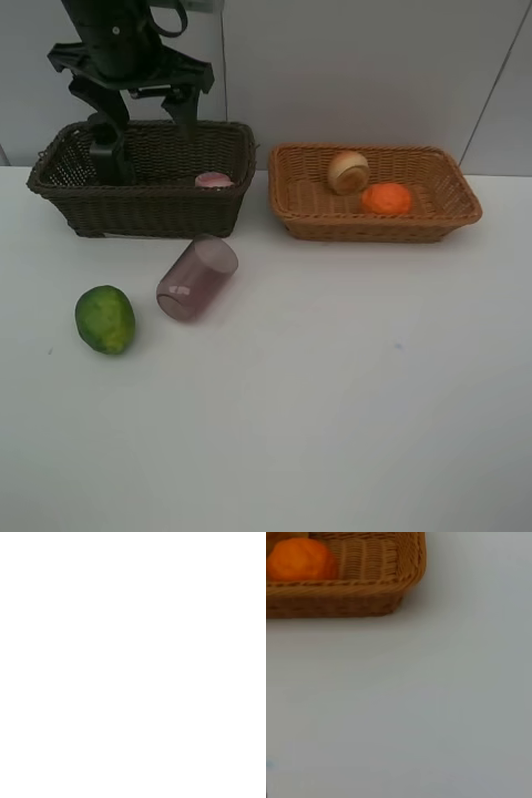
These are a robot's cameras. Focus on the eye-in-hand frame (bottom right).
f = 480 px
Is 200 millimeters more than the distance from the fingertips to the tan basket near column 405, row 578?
no
